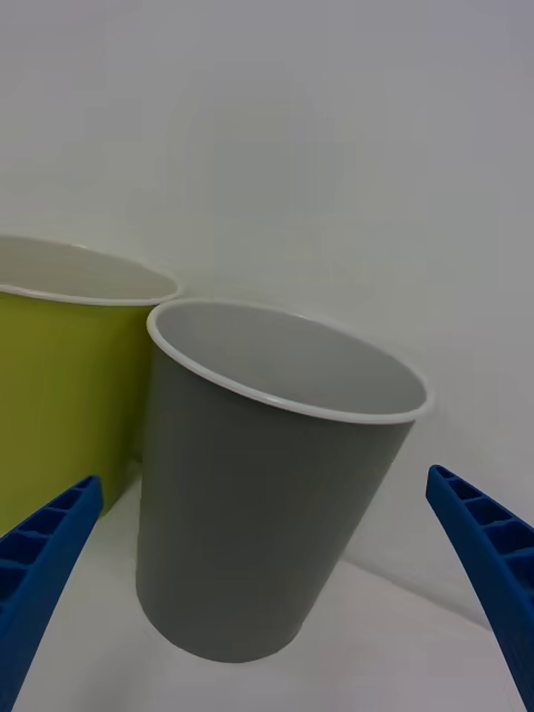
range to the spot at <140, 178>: 16 inches.
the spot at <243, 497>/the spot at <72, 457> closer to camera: The spot at <243, 497>.
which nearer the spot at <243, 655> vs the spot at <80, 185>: The spot at <243, 655>.
